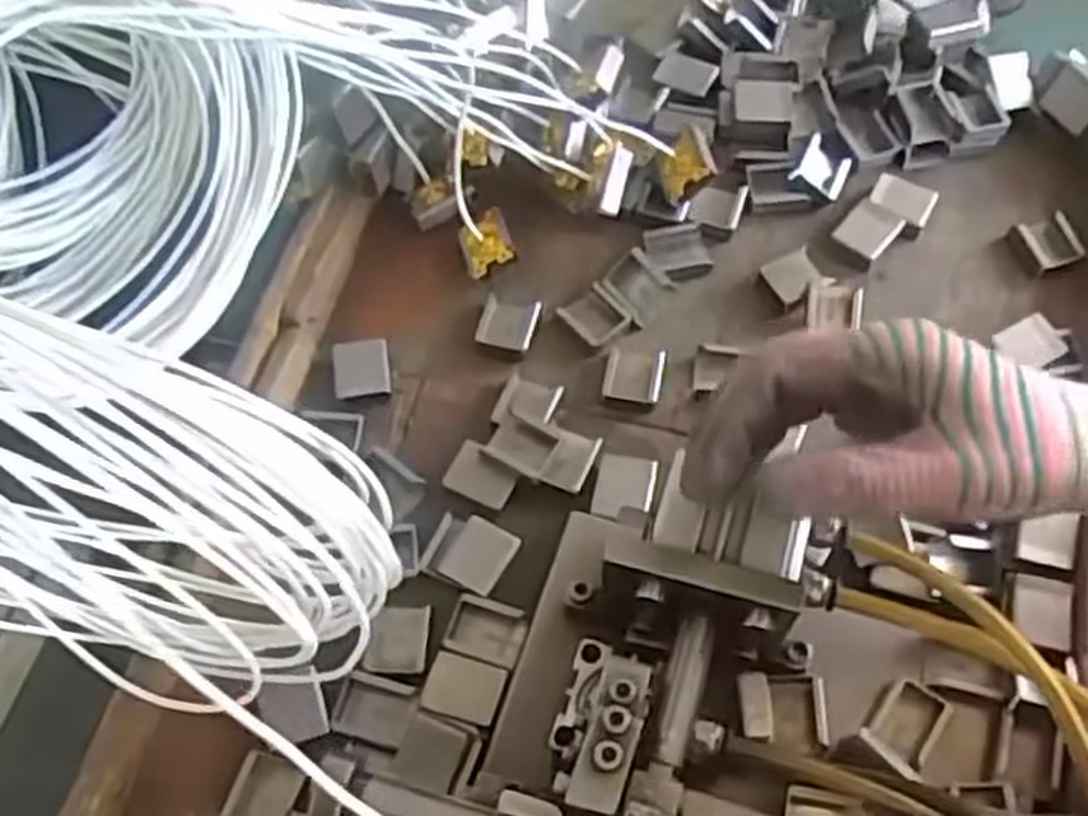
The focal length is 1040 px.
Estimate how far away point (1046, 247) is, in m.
0.542
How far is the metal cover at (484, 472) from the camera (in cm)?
48.2
